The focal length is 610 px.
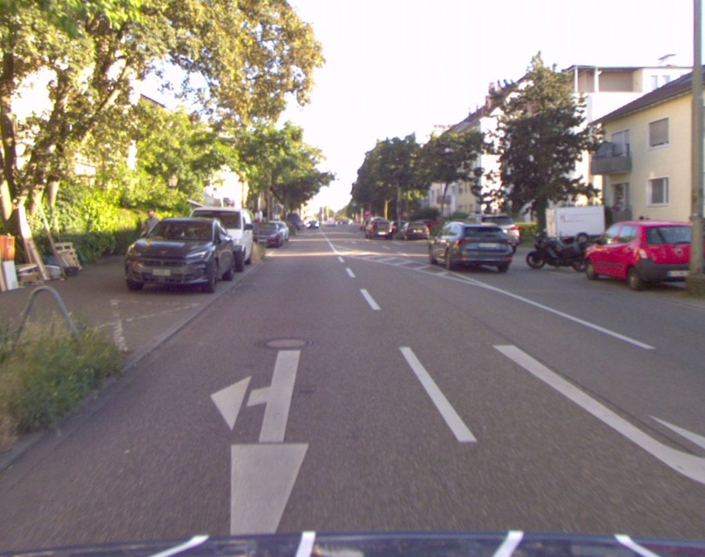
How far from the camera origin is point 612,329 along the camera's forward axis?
937 cm

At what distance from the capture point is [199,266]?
12.2 m

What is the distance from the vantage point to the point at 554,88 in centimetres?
3461

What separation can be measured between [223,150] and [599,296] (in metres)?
13.2

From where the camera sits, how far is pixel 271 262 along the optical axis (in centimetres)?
2329

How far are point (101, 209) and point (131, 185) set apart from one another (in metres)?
7.55

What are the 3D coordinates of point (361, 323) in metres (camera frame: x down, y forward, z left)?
(0.68, 9.62, -0.08)

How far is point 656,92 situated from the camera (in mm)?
37743

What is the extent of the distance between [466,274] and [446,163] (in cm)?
1887

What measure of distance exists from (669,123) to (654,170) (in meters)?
2.61

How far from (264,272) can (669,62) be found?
127ft

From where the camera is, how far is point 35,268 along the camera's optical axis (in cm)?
1361

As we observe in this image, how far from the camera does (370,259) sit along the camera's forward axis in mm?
23650

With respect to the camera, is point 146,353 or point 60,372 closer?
point 60,372

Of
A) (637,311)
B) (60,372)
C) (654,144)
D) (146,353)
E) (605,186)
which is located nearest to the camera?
(60,372)

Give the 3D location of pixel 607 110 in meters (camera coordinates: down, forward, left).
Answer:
(-12.06, 43.97, -17.81)

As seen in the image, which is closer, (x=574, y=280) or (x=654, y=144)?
(x=574, y=280)

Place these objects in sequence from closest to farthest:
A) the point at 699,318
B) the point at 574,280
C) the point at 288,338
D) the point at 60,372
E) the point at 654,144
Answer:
the point at 60,372, the point at 288,338, the point at 699,318, the point at 574,280, the point at 654,144

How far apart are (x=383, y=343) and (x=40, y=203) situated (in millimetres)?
10347

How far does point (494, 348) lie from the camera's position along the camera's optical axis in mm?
7769

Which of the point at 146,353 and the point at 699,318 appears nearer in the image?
the point at 146,353

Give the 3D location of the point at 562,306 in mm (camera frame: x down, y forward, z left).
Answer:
(481, 11819, -3846)

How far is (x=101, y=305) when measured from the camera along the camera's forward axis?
11.3m
